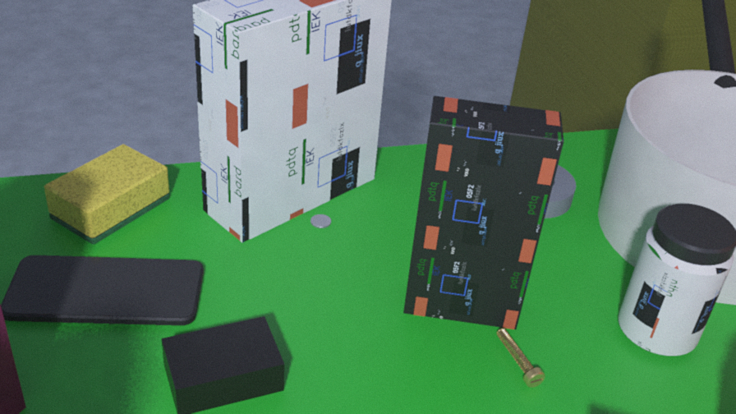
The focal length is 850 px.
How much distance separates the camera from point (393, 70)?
2.754m

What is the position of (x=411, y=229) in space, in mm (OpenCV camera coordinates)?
(38, 20, 759)

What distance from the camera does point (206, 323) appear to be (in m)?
0.648

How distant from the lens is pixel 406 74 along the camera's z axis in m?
2.738

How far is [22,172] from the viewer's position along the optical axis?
7.098ft

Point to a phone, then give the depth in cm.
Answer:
[103,291], 65.5 cm

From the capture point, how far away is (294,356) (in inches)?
24.72

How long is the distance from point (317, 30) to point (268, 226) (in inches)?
7.00

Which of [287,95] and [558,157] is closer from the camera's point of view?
[558,157]

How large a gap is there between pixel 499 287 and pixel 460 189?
0.311 feet

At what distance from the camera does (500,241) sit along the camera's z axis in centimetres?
61.7

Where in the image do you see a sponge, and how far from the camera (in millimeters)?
(107, 193), 709 millimeters

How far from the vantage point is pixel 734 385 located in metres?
0.637

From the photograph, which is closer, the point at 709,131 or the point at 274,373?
the point at 274,373

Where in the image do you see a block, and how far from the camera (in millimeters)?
[223, 365], 579 millimeters

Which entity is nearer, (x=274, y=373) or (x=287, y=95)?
(x=274, y=373)

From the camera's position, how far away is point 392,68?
2.763 metres

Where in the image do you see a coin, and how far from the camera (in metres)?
(320, 221), 0.755 metres

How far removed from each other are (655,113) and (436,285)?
0.311 metres

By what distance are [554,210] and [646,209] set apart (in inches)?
3.84

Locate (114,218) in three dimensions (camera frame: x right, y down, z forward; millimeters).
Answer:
(-213, 10, 717)
